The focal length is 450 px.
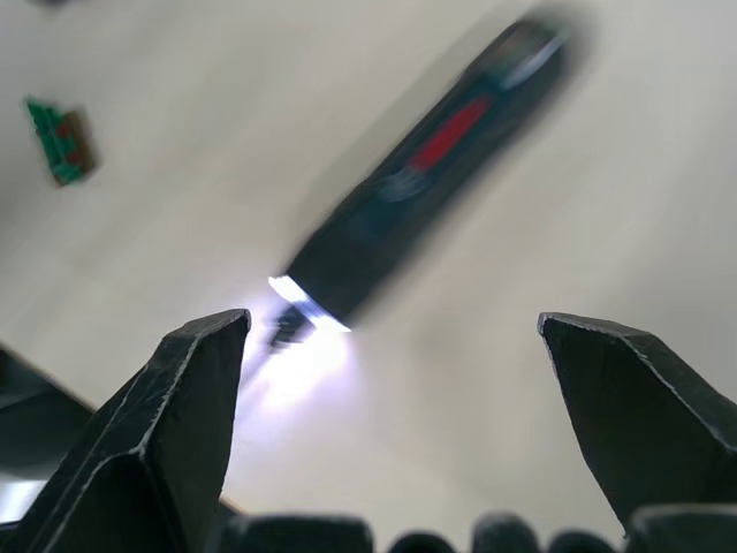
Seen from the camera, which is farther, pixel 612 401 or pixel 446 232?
pixel 446 232

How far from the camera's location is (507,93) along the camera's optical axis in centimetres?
17.4

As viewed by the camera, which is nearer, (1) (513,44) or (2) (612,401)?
(2) (612,401)

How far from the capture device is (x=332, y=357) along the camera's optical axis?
189 millimetres

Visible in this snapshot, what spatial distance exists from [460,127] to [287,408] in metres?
0.13

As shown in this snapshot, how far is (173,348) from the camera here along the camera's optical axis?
0.240 ft

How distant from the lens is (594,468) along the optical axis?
82 millimetres

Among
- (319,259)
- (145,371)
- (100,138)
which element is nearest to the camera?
(145,371)

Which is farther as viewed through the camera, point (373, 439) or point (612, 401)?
point (373, 439)

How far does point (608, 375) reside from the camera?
7.9 centimetres

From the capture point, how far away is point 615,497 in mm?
76

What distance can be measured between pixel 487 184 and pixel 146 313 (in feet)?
0.52

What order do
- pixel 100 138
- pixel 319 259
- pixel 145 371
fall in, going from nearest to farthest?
1. pixel 145 371
2. pixel 319 259
3. pixel 100 138

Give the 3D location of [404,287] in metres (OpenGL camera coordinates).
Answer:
(0.014, -0.007, -0.191)

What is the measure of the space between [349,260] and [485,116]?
0.07m

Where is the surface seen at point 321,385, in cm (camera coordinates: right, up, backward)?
(-2.0, -4.6, -18.6)

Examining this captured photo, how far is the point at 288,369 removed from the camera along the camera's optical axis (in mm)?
190

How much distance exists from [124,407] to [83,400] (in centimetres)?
16.7

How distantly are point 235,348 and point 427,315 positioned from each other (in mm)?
106

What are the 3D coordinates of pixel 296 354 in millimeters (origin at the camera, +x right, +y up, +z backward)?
(-31, -34, -191)

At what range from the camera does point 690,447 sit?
62mm

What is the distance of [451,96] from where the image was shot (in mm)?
177

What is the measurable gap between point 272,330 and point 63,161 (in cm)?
13.5
